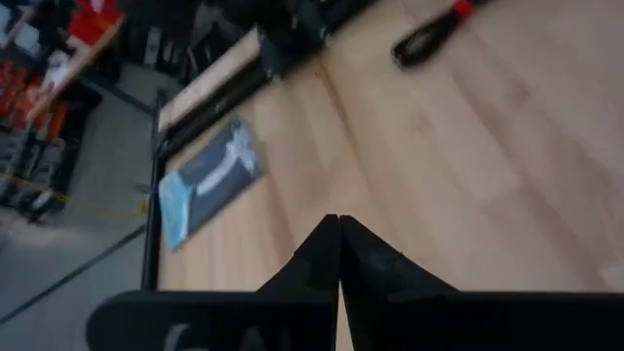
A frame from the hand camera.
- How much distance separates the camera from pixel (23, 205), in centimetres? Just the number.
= 343.1
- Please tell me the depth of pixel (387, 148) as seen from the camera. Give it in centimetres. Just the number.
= 37.5
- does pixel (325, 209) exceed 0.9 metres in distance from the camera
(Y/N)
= N.
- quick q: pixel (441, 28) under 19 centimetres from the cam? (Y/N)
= N.
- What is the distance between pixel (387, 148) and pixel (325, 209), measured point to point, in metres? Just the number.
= 0.105
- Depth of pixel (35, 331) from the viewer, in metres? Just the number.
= 2.704
